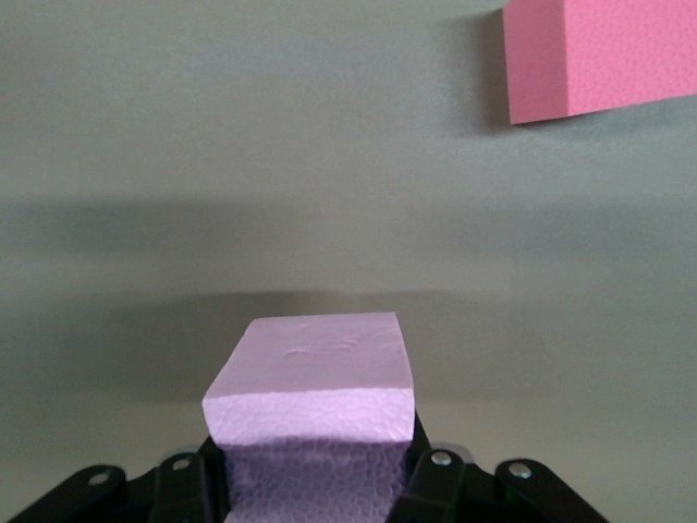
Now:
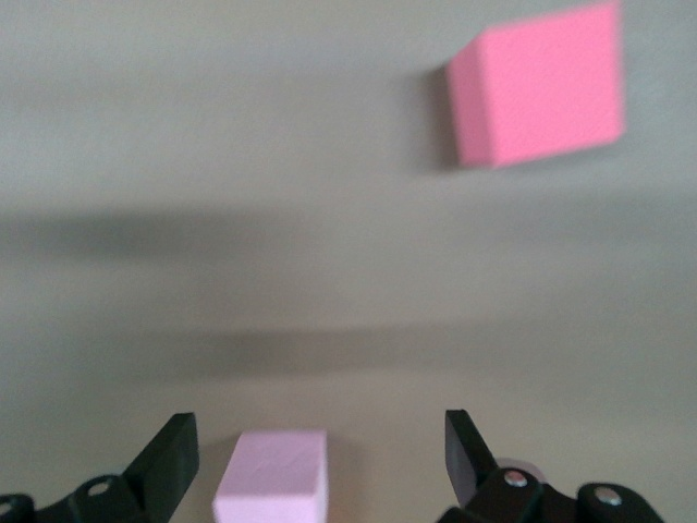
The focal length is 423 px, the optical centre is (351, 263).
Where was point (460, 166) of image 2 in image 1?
[512, 122]
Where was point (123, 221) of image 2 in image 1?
[126, 176]
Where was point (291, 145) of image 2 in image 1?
[321, 94]
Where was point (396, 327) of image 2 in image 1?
[429, 304]
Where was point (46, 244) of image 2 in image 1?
[35, 200]
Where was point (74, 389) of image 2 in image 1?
[64, 367]
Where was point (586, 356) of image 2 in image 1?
[630, 341]
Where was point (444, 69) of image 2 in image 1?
[498, 12]
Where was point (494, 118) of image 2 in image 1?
[572, 57]
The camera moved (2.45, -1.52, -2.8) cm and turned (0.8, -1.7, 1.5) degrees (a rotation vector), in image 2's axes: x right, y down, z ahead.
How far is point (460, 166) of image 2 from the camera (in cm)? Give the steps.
Same point in image 1: (512, 122)
Lens distortion: small
Without the rotation = (512, 122) rotated by (-0.8, 1.7, -1.5) degrees = (522, 123)
Disparity in x = 522 - 460 = 62 px
Pixels from centre = 522 - 351 = 171 px
Depth = (focal length * move right - pixels from centre * move ahead) / disparity = (423 * 2.45 - 171 * (-2.8)) / 62 = (1036.35 - (-478.8)) / 62 = 1515.15 / 62 = 24.4 cm
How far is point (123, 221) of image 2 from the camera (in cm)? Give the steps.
Same point in image 1: (126, 176)
Lens distortion: small
Without the rotation = (126, 176) rotated by (-0.8, 1.7, -1.5) degrees = (140, 189)
Disparity in y = 189 - 221 = -32 px
Pixels from centre = 189 - 263 = -74 px
Depth = (focal length * move down - pixels from centre * move ahead) / disparity = (423 * (-1.52) - (-74) * (-2.8)) / (-32) = (-642.96 - 207.2) / (-32) = -850.16 / (-32) = 26.6 cm
